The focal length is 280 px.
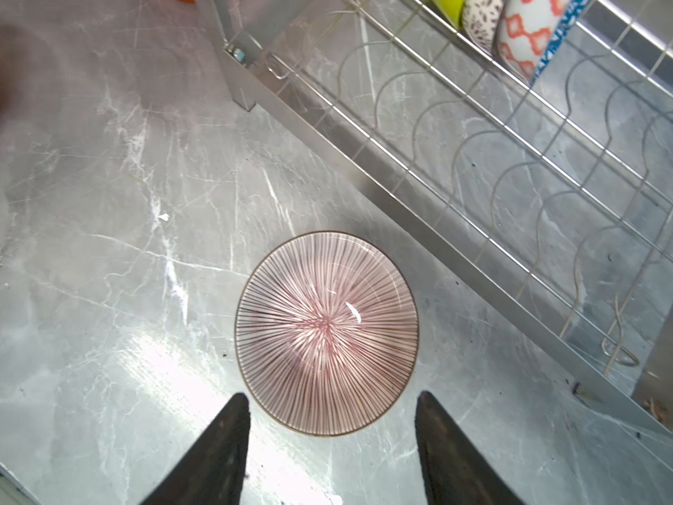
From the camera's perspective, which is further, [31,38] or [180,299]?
[31,38]

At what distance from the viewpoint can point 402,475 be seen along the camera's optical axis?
22.3 cm

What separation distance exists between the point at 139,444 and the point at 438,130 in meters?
0.349

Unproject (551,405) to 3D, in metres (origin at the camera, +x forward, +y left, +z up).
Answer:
(0.241, -0.179, -0.118)

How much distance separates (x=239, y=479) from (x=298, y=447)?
0.155 meters

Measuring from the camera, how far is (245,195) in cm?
24.5

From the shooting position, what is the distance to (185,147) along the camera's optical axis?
9.72 inches

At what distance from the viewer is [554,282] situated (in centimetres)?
25.7

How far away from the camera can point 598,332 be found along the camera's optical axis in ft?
0.833

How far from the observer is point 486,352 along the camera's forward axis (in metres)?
0.243

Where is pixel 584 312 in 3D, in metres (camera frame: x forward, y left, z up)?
(0.256, -0.220, -0.049)

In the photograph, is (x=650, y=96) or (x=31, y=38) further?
(x=650, y=96)

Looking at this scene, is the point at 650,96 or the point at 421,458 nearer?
the point at 421,458

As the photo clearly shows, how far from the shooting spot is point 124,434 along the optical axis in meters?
0.211

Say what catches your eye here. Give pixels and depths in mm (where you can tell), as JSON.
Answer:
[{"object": "steel wire dish rack", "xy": [505, 174]}, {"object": "pink radially striped bowl", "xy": [326, 332], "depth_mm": 225}, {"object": "grey marble counter", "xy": [90, 262], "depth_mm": 226}]

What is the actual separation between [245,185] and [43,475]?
9.72 inches

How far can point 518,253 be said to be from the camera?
0.848ft

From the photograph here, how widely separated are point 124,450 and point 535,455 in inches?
12.53
